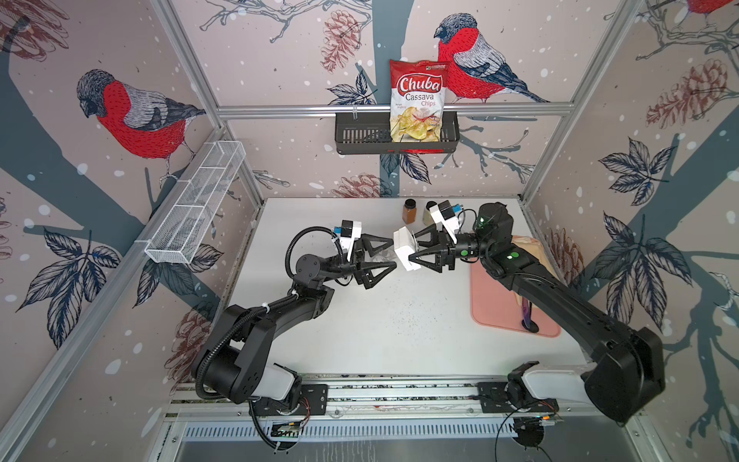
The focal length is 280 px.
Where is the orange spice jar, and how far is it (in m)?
(410, 207), 1.073 m
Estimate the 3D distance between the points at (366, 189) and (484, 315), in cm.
68.8
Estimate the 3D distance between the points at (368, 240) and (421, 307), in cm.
34.7
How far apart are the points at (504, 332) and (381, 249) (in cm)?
47.9
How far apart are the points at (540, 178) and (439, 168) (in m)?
0.420
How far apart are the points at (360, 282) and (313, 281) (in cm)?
11.1
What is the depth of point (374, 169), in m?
1.162
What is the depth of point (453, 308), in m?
0.913
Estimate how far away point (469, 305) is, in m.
0.917
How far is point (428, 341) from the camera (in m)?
0.850
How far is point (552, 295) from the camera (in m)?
0.499
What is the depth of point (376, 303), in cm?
92.1
